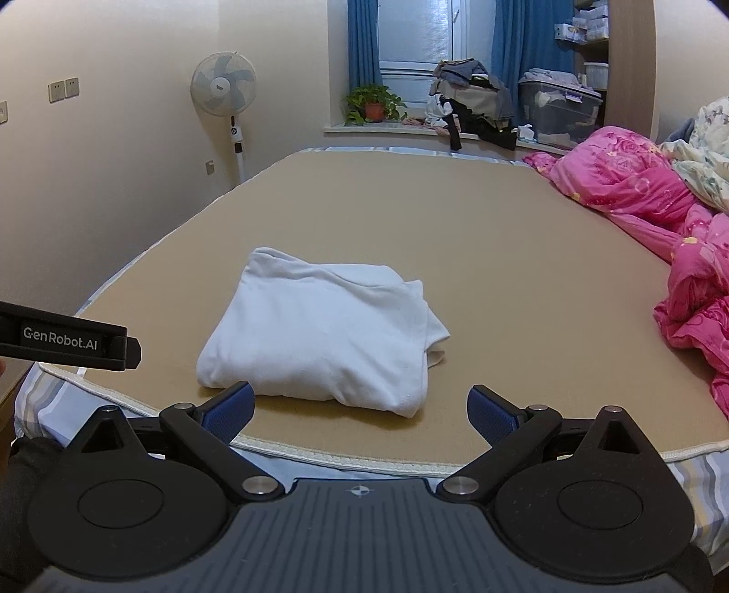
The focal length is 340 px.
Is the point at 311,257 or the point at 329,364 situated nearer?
the point at 329,364

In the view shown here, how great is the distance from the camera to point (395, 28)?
6.826 feet

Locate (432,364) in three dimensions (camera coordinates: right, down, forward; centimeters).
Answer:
(8.6, 7.1, 40.5)

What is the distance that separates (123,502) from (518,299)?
22.34 inches

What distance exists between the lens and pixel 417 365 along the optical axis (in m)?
0.36

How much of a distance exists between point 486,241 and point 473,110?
67.24 inches

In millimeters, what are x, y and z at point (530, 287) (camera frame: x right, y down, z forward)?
(301, -34, 555)

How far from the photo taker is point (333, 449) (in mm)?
313

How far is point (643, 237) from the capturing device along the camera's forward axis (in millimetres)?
751

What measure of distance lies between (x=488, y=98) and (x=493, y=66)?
1.672 ft

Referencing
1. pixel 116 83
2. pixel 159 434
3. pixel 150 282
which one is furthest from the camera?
pixel 116 83

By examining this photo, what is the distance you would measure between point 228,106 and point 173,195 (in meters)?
0.64

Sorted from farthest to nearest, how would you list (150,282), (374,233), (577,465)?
(374,233)
(150,282)
(577,465)

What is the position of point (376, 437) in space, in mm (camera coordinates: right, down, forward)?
(15, 132, 326)

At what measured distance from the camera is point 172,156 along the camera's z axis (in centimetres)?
161.9

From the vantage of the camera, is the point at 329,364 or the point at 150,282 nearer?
the point at 329,364

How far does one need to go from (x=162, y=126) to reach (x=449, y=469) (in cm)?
204.8

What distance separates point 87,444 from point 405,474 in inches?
11.14

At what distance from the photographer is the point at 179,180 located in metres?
1.73

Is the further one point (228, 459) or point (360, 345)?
point (360, 345)

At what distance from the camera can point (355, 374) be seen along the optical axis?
345 mm

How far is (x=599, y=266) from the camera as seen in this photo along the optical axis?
0.63 m

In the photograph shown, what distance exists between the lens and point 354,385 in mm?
343
